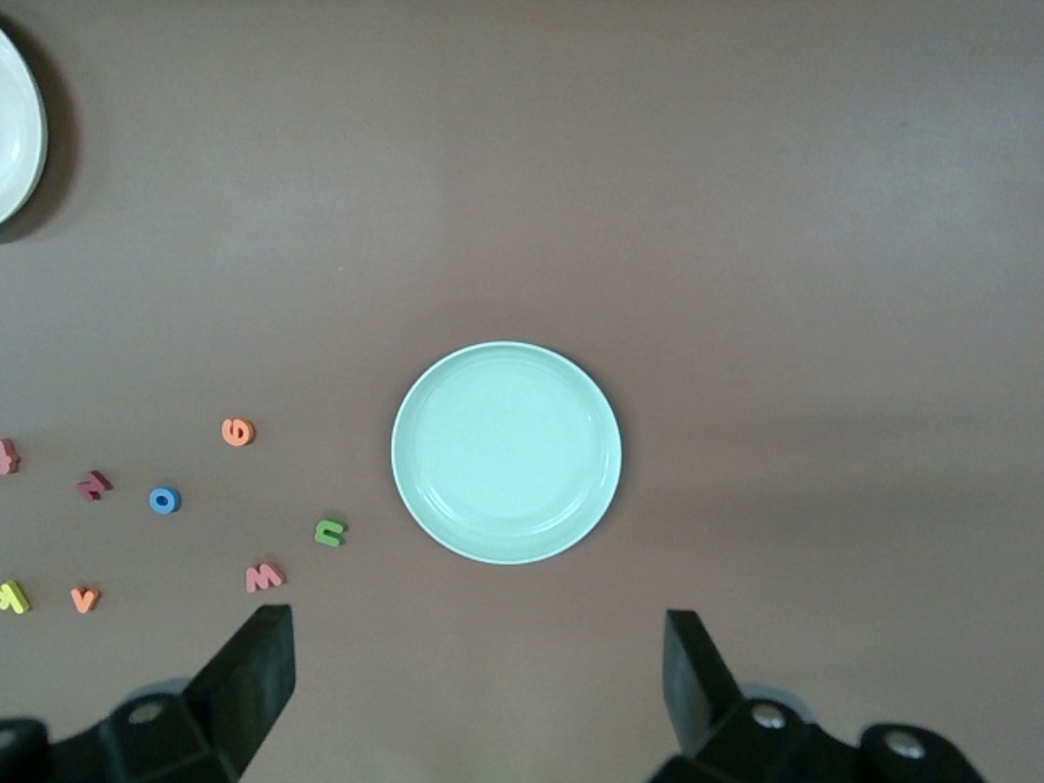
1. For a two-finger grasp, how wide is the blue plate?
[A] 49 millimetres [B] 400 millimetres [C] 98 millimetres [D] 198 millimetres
D
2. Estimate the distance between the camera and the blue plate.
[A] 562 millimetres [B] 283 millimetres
A
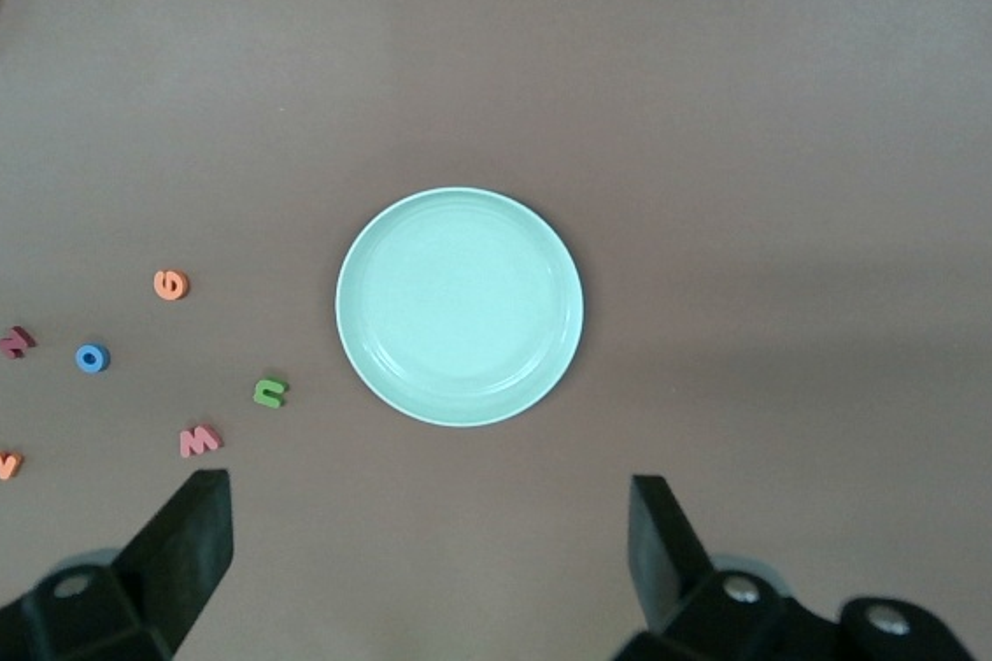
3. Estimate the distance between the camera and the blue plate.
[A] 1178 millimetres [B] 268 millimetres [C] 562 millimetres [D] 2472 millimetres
C
